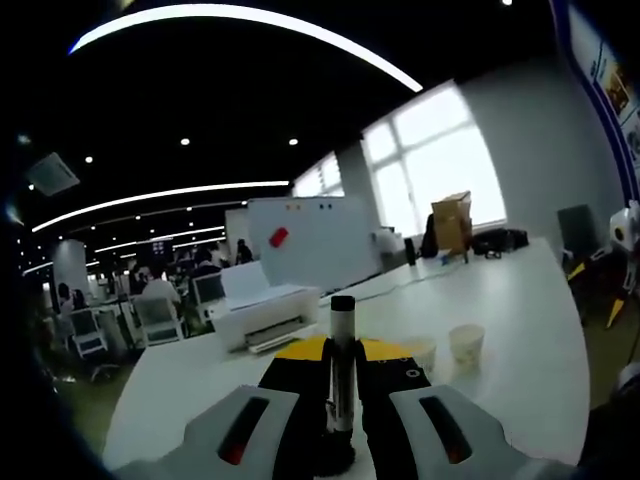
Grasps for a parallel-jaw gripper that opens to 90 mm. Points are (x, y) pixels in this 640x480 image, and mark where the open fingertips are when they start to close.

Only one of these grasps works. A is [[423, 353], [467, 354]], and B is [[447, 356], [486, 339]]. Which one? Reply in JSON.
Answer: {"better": "B", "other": "finger_hits_object"}

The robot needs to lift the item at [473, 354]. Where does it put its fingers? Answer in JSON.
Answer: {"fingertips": [[444, 348], [488, 343]]}

